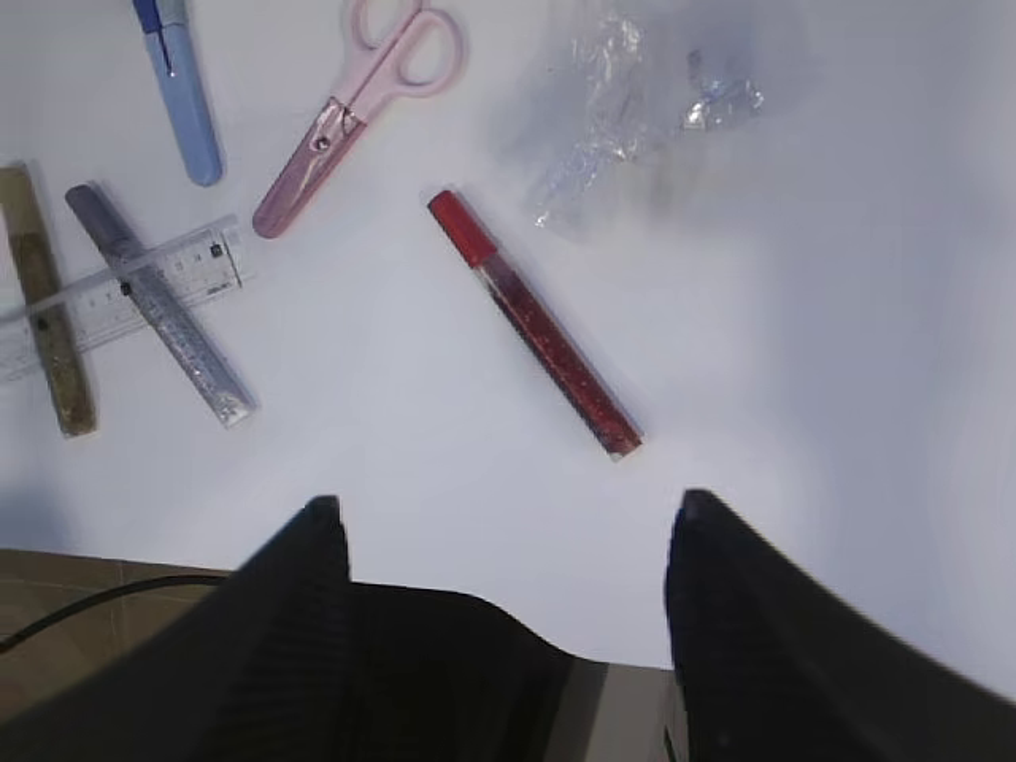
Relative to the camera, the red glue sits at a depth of 32 cm.
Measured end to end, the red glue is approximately 13 cm.
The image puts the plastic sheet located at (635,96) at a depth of 30 cm.
